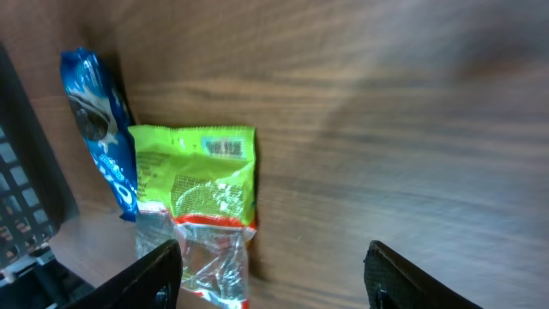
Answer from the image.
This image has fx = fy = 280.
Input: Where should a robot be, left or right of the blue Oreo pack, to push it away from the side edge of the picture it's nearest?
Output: Left.
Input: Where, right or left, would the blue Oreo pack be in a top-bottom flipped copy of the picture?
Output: Left.
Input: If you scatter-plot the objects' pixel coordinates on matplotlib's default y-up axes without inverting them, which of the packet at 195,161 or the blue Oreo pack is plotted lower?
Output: The blue Oreo pack.
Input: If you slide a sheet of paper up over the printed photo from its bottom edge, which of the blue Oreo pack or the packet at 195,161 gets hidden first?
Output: The packet.
